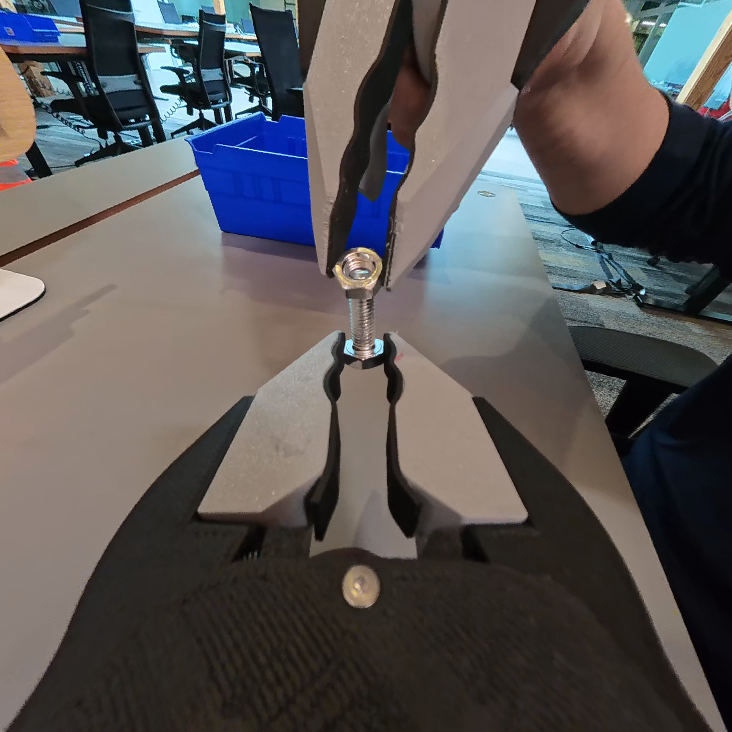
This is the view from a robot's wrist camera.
- What distance separates the silver nut at pixel (357, 270) from the camera?
- About 0.110 m.
- Answer this for the image: point (223, 279) closer to the camera than point (303, 4)? Yes or no?
- No.
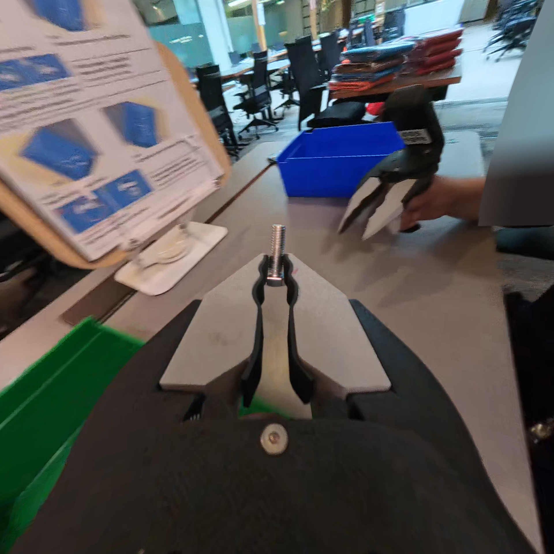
- What distance separates point (426, 68) from the camera?
- About 1.470 m.
- Answer this for the image: the blue bin at pixel (338, 162) closer to the camera than point (163, 359)? Yes or no?
- No.
